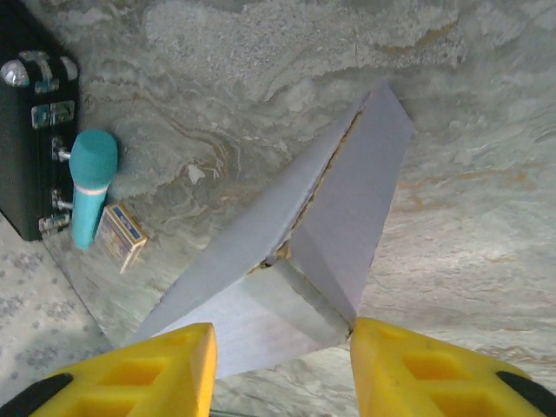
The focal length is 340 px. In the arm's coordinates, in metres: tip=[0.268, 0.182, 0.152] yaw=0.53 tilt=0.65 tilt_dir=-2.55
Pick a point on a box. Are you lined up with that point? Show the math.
Box: pixel (120, 238)
Spot straight below the gripper: (293, 325)
Error right in the image ≈ -0.324 m
Error up in the image ≈ -0.141 m, ignoring height (the point only appears above the landing spot because of the viewpoint)
Image right, in the arm's axes = (cos(yaw), sin(yaw)) = (cos(0.53), sin(0.53)) = (0.863, 0.506)
Image up, in the arm's axes = (-sin(yaw), cos(yaw)) = (-0.506, 0.863)
Move = error right × image right + error up × image up = -0.324 × (0.863, 0.506) + (-0.141) × (-0.506, 0.863) = (-0.208, -0.286) m
Goal = tip + move = (0.268, 0.182) + (-0.208, -0.286) = (0.060, -0.104) m
Length of the move = √((-0.208)² + (-0.286)²) = 0.354 m
Lined up (within 0.02 m)? 0.354 ≥ 0.02, so no
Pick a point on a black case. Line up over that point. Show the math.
Black case: pixel (39, 103)
Spot straight below the gripper: (293, 325)
Error right in the image ≈ -0.352 m
Error up in the image ≈ 0.020 m
Image right, in the arm's axes = (cos(yaw), sin(yaw)) = (cos(0.53), sin(0.53)) = (0.863, 0.506)
Image up, in the arm's axes = (-sin(yaw), cos(yaw)) = (-0.506, 0.863)
Move = error right × image right + error up × image up = -0.352 × (0.863, 0.506) + 0.020 × (-0.506, 0.863) = (-0.314, -0.161) m
Goal = tip + move = (0.268, 0.182) + (-0.314, -0.161) = (-0.046, 0.021) m
Length of the move = √((-0.314)² + (-0.161)²) = 0.353 m
Already lined up (within 0.02 m)? 0.353 ≥ 0.02, so no
